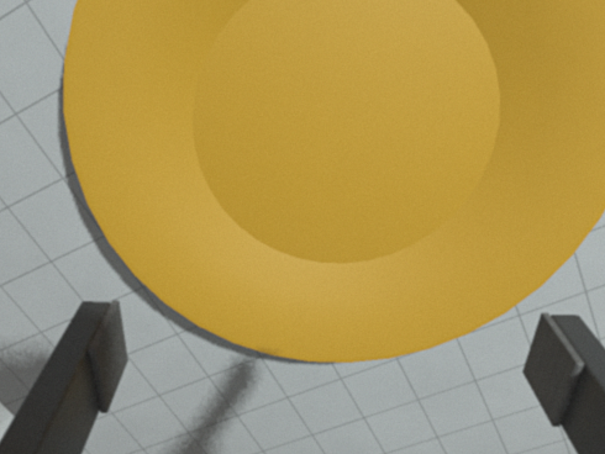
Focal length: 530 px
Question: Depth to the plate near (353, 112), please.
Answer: 0.225 meters

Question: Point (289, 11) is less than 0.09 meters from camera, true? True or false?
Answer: false

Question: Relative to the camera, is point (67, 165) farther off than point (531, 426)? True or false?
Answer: false

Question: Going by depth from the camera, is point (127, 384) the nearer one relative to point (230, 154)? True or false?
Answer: false

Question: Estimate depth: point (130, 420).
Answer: 0.309 meters

